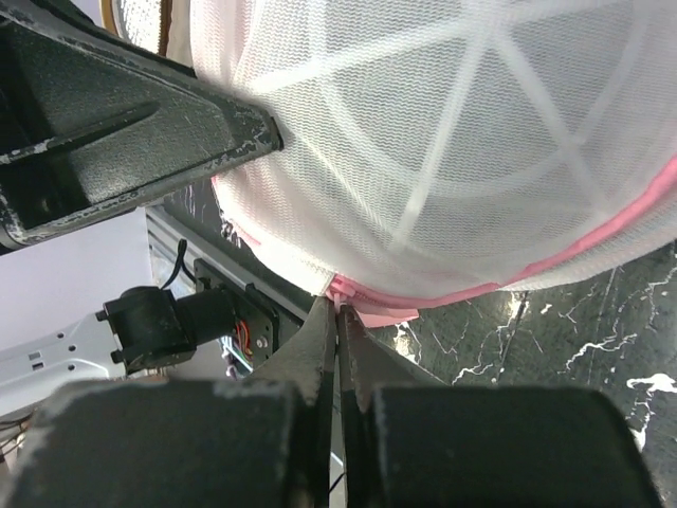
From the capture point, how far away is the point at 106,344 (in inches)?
16.18

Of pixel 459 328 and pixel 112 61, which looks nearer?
pixel 112 61

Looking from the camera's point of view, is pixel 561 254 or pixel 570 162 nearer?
pixel 570 162

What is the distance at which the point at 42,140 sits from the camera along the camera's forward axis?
0.125 metres

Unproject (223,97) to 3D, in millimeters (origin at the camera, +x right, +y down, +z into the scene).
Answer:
(-34, -46, 117)

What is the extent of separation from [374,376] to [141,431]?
0.178 ft

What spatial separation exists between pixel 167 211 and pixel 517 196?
637mm

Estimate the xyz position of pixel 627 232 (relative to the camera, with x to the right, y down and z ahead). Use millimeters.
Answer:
(96, -9, 138)

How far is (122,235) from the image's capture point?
72.2 cm

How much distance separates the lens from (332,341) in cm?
10.5

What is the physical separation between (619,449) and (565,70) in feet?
0.354

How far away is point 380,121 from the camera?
0.373 ft

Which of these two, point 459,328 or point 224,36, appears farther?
point 459,328

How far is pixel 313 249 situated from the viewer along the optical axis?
13.5 cm

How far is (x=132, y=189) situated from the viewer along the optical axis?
125 millimetres

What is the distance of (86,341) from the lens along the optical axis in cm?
40.5

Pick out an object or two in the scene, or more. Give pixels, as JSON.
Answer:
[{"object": "mesh dome", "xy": [455, 139]}]
